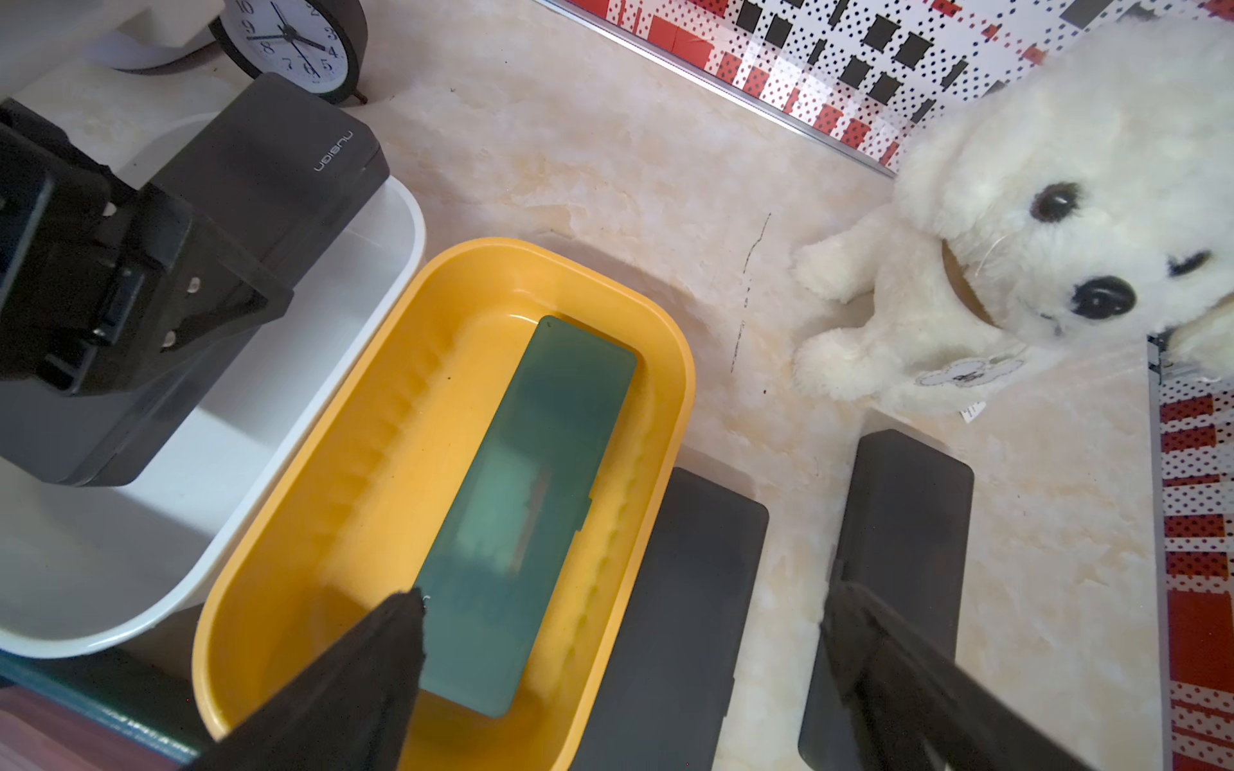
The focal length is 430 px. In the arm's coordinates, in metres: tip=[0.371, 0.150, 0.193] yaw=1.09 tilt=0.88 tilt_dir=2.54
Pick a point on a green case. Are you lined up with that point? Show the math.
Green case: at (490, 571)
Where the gripper would land if it went straight down: (577, 597)
Offset right in the image ≈ -0.049 m
Offset up in the image ≈ 0.012 m
Image right, in the arm's axes = (cos(yaw), sin(yaw)) = (cos(1.09), sin(1.09)) = (0.462, 0.887)
Image up, in the arm's axes = (-sin(yaw), cos(yaw)) = (-0.887, 0.462)
Move = offset right × image right + offset up × image up = -0.049 × (0.462, 0.887) + 0.012 × (-0.887, 0.462) = (-0.033, -0.038) m
Goal = tip + move = (0.371, 0.150) + (-0.033, -0.038) = (0.338, 0.112) m
Length of the move = √((-0.033)² + (-0.038)²) = 0.050 m
Lined up (within 0.02 m)? 0.050 ≥ 0.02, so no
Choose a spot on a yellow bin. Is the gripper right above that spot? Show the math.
Yellow bin: at (340, 536)
Where the gripper would land if it went straight down: (577, 597)
Offset right in the image ≈ -0.134 m
Offset up in the image ≈ 0.027 m
Image right, in the arm's axes = (cos(yaw), sin(yaw)) = (cos(1.09), sin(1.09)) = (0.462, 0.887)
Image up, in the arm's axes = (-sin(yaw), cos(yaw)) = (-0.887, 0.462)
Move = offset right × image right + offset up × image up = -0.134 × (0.462, 0.887) + 0.027 × (-0.887, 0.462) = (-0.086, -0.106) m
Goal = tip + move = (0.371, 0.150) + (-0.086, -0.106) = (0.285, 0.044) m
Length of the move = √((-0.086)² + (-0.106)²) = 0.136 m
Lined up (within 0.02 m)? 0.136 ≥ 0.02, so no
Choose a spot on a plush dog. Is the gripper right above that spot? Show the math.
Plush dog: at (1047, 245)
Where the gripper would land if it went straight down: (577, 597)
Offset right in the image ≈ 0.171 m
Offset up in the image ≈ 0.125 m
Image right, in the arm's axes = (cos(yaw), sin(yaw)) = (cos(1.09), sin(1.09)) = (0.462, 0.887)
Image up, in the arm's axes = (-sin(yaw), cos(yaw)) = (-0.887, 0.462)
Move = offset right × image right + offset up × image up = 0.171 × (0.462, 0.887) + 0.125 × (-0.887, 0.462) = (-0.032, 0.209) m
Goal = tip + move = (0.371, 0.150) + (-0.032, 0.209) = (0.339, 0.359) m
Length of the move = √((-0.032)² + 0.209²) = 0.211 m
Lined up (within 0.02 m)? 0.211 ≥ 0.02, so no
